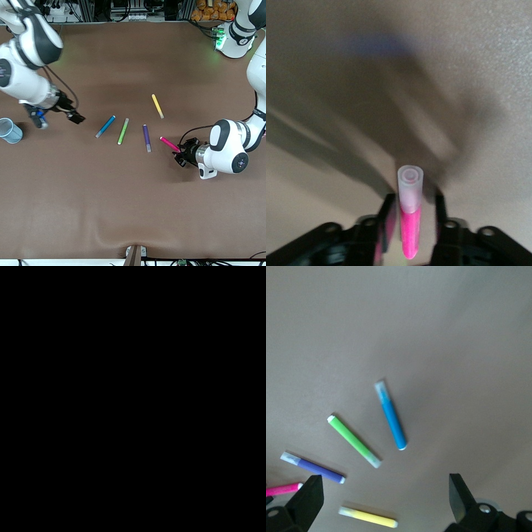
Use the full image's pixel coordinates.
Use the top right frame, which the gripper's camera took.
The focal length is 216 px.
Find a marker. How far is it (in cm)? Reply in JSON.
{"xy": [409, 222], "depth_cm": 15.8}
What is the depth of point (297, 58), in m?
0.09
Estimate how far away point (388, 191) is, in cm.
15.6
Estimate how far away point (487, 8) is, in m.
0.07
